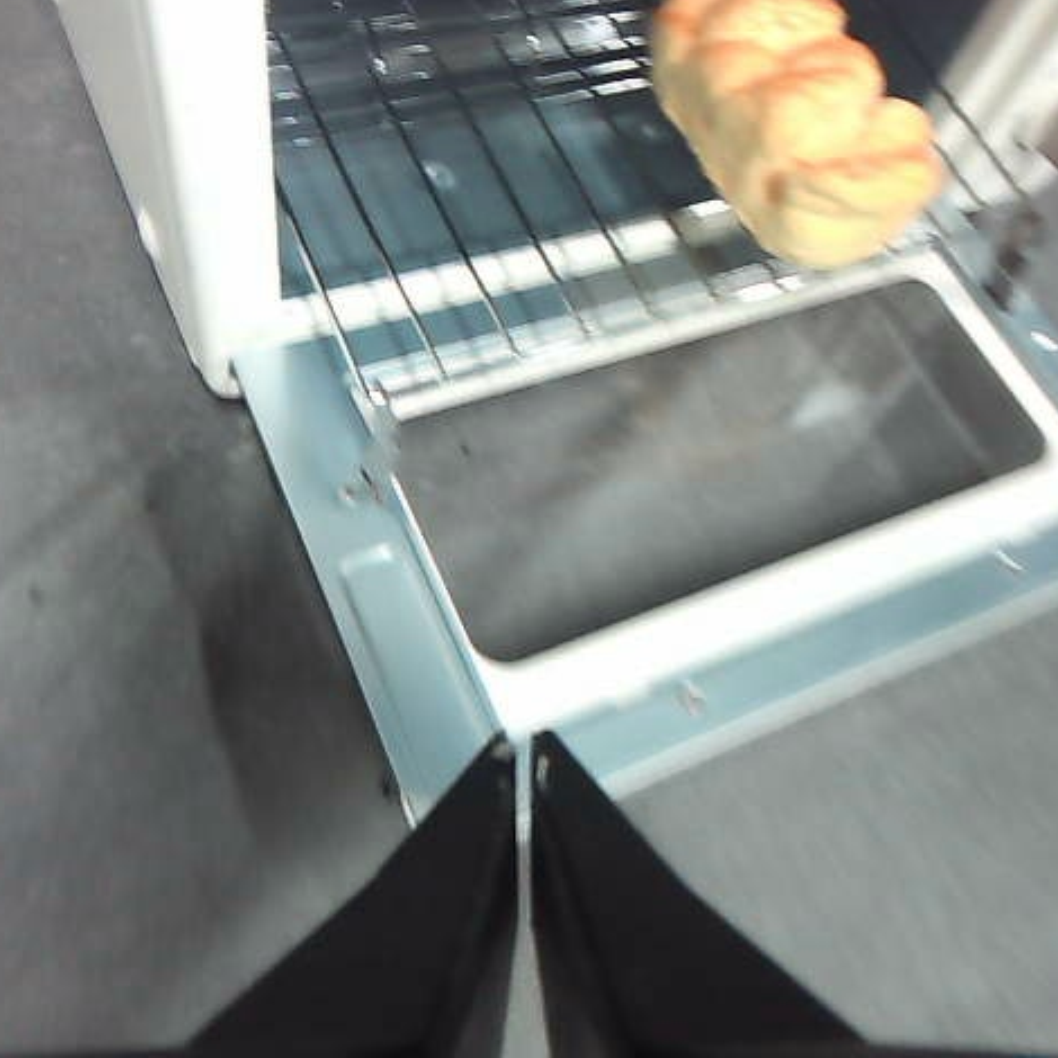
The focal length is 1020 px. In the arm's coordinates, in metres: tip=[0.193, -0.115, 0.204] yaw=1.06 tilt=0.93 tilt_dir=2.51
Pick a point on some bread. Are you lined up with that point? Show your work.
Bread: pixel (795, 118)
Where the gripper would land, going straight down: (425, 992)
Offset right in the picture ≈ 0.091 m
Offset up in the picture ≈ 0.223 m
Picture right, in the arm's axes = (cos(yaw), sin(yaw)) = (cos(1.06), sin(1.06)) = (0.489, 0.872)
Picture up, in the arm's axes = (-sin(yaw), cos(yaw)) = (-0.872, 0.489)
Move = offset right · picture right + offset up · picture up = 0.091 · (0.489, 0.872) + 0.223 · (-0.872, 0.489) = (-0.150, 0.188) m
Target = tip + move = (0.193, -0.115) + (-0.150, 0.188) = (0.043, 0.073) m
Length of the move = √((-0.150)² + 0.188²) = 0.241 m
Lined up (within 0.02 m)? 0.241 ≥ 0.02, so no
